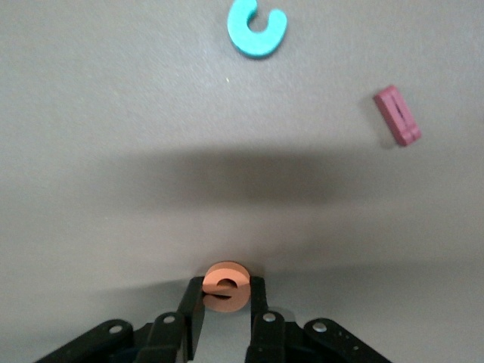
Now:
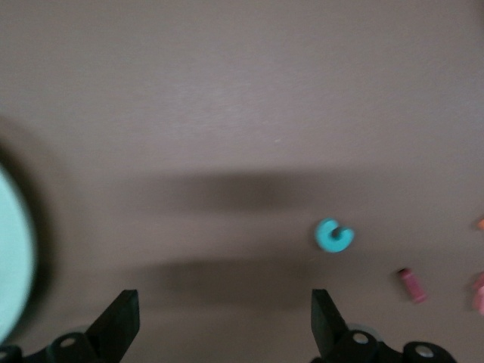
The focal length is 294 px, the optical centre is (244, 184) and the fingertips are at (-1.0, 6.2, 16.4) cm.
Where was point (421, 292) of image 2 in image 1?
[413, 123]
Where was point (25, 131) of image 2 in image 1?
out of view
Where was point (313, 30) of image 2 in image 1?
out of view
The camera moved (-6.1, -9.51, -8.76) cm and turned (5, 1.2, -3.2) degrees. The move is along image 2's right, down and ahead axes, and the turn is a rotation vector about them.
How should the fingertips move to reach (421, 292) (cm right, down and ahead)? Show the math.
Match in image 1: (413, 123)
Lens distortion: small
Corrected for the turn = (413, 123) rotated by (-5, -1.2, 3.2) degrees = (405, 159)
Disparity in y = 159 − 292 = -133 px
Pixels from centre = 159 − 184 = -25 px
Depth = (focal length × move down − pixels from centre × move ahead) ÷ disparity = (294 × (-9.51) − (-25) × (-8.76)) ÷ (-133) = (-2795.94 − 219) ÷ (-133) = -3014.94 ÷ (-133) = 22.7 cm
Right of the camera ≈ 13.9 cm
Down from the camera ≈ 8.4 cm
Offset = (right, down, depth) − fingertips = (13.9, 8.4, 22.7) − (-1.0, 6.2, 16.4) = (14.9, 2.2, 6.3) cm
Is that point where the fingertips would close? no
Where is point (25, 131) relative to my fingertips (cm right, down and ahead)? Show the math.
Match in image 1: out of view, so can't triangulate
Estimated depth ≈ 21.0 cm
Right of the camera ≈ -15.8 cm
Down from the camera ≈ -3.8 cm
Offset = (right, down, depth) − fingertips = (-15.8, -3.8, 21.0) − (-1.0, 6.2, 16.4) = (-14.8, -10.0, 4.6) cm
Is that point where the fingertips would close? no
